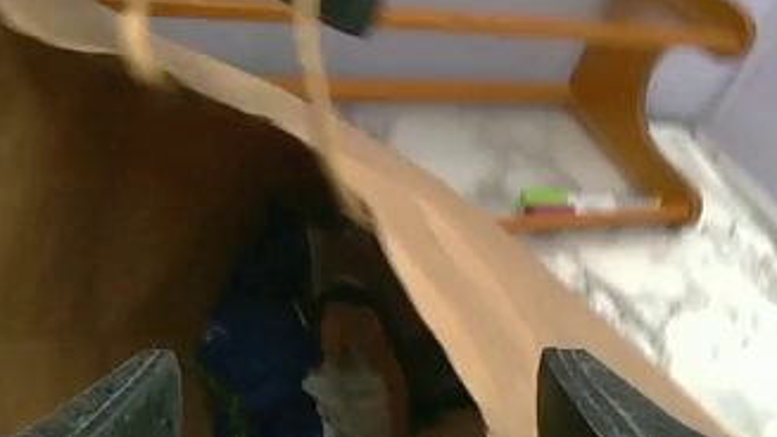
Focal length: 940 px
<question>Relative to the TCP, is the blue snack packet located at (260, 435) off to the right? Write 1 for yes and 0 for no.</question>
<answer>0</answer>
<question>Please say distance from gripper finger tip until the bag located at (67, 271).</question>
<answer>From the fingertips, the distance to the bag located at (67, 271) comes to 0.220 m.</answer>
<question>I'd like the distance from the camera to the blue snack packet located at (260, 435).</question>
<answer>Looking through the camera, the blue snack packet located at (260, 435) is about 0.380 m away.</answer>
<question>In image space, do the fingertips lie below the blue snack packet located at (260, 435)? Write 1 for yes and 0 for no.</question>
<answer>0.</answer>
